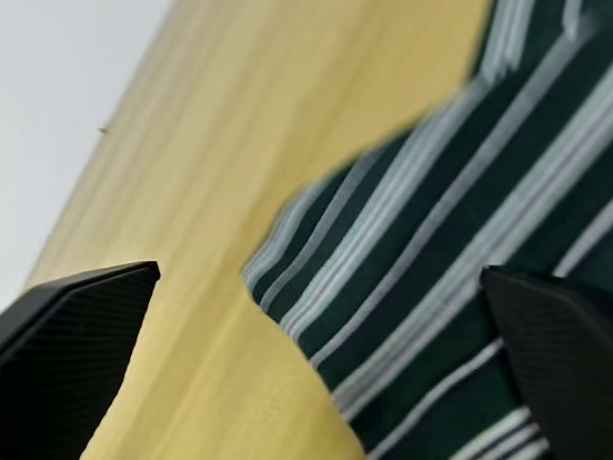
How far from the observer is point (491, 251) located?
0.11m

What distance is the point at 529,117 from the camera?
0.12 metres

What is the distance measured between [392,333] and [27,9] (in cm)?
62.7

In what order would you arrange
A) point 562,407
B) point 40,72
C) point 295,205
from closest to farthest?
1. point 562,407
2. point 295,205
3. point 40,72

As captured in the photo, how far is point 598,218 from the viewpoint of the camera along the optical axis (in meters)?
0.09

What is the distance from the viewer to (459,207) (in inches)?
4.73

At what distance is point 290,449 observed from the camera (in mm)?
130

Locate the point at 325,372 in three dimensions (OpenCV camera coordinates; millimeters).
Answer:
(8, 56, 131)

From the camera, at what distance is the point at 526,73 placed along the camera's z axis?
0.12 metres

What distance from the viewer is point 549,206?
10.1 centimetres

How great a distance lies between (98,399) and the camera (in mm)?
69

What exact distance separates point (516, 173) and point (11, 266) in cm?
71.1

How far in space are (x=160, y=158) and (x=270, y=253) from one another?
0.25 metres

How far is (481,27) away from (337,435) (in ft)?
0.57

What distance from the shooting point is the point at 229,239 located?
21.2 centimetres

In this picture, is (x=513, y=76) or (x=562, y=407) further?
(x=513, y=76)

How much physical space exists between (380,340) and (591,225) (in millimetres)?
72

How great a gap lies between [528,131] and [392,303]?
7.4 cm

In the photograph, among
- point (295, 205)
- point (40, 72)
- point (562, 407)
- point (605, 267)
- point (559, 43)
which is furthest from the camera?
point (40, 72)

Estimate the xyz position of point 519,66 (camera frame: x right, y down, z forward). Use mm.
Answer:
(79, -60, 126)

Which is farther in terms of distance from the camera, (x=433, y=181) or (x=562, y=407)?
(x=433, y=181)

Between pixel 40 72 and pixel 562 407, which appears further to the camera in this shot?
pixel 40 72

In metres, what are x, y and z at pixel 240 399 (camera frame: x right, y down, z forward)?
(-0.031, 0.080, 0.156)
